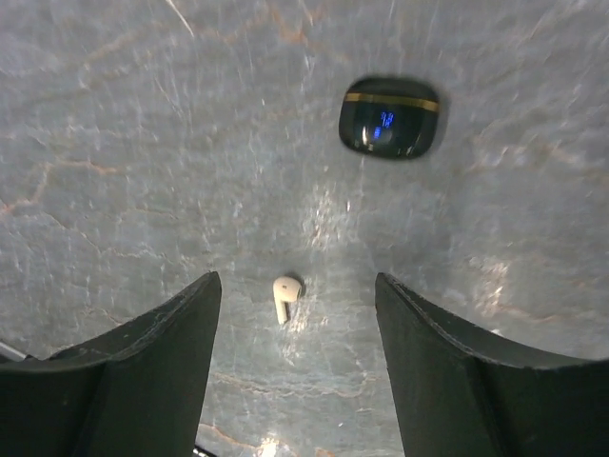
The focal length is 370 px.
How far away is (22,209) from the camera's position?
1.074 feet

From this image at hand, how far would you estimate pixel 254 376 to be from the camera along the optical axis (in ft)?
0.838

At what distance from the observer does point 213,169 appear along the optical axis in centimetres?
26.0

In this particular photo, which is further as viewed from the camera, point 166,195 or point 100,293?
point 100,293

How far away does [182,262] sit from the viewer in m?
0.272

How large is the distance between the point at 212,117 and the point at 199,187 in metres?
0.049

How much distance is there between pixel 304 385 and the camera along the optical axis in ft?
0.797

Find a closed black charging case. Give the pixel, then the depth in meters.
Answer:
(389, 118), 0.197 meters

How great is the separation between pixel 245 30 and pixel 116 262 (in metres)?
0.198

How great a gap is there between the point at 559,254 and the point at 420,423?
0.148m

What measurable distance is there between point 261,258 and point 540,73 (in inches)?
7.53

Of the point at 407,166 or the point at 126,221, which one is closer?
the point at 407,166

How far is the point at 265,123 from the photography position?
0.806 feet

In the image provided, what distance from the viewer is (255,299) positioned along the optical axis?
0.830ft

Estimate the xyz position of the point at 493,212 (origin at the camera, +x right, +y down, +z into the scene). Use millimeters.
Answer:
(104, -9, 202)

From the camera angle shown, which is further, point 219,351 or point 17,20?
point 17,20

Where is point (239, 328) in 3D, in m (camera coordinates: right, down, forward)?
(-0.044, 0.069, 0.258)

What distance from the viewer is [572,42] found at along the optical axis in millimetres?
187
